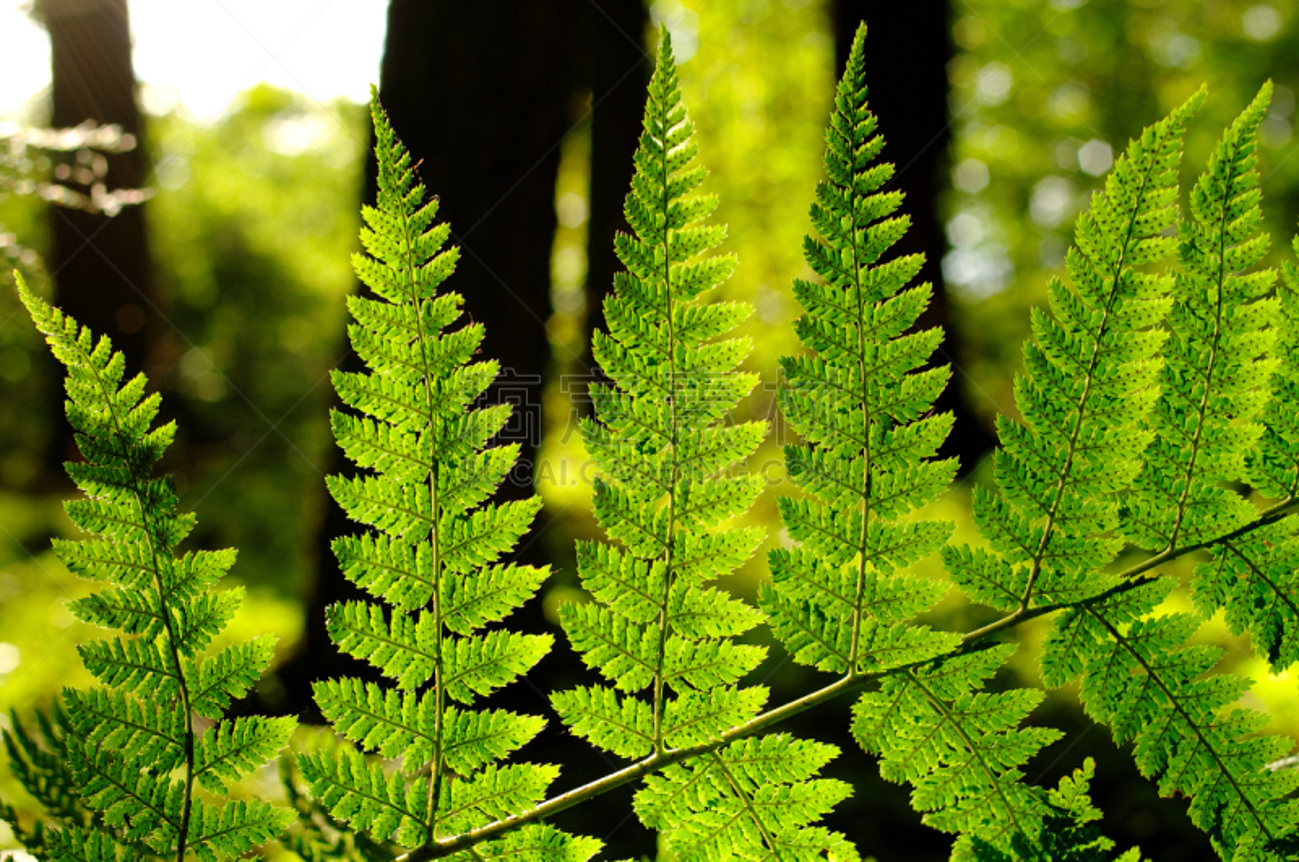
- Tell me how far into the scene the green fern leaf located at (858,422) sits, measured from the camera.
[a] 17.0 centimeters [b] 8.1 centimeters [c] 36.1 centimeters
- a
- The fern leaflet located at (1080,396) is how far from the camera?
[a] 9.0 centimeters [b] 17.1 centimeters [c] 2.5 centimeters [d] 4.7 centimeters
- b
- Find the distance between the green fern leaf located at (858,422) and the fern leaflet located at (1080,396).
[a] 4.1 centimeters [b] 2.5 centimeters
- a
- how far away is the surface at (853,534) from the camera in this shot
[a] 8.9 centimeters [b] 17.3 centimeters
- b
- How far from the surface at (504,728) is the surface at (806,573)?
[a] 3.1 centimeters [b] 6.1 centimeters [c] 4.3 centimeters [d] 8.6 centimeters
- b
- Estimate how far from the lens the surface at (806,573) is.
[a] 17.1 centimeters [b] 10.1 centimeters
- a
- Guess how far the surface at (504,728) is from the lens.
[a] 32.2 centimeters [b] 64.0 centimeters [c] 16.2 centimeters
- c
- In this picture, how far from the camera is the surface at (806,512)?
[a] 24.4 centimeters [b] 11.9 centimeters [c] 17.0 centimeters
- c
